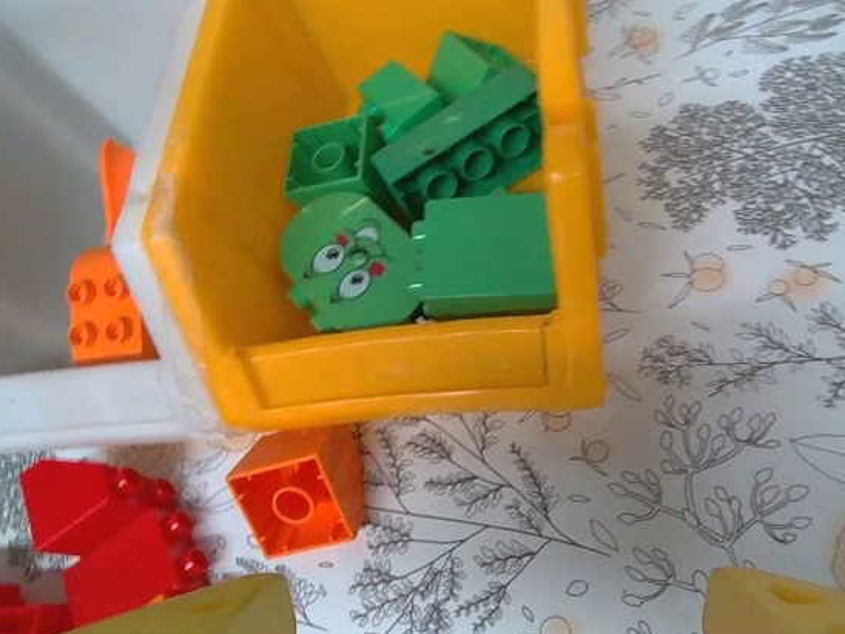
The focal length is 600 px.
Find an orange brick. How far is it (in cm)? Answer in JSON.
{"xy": [298, 491], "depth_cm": 18.5}
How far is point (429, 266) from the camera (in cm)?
17.2
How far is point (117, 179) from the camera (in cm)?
24.8
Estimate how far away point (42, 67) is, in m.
0.257
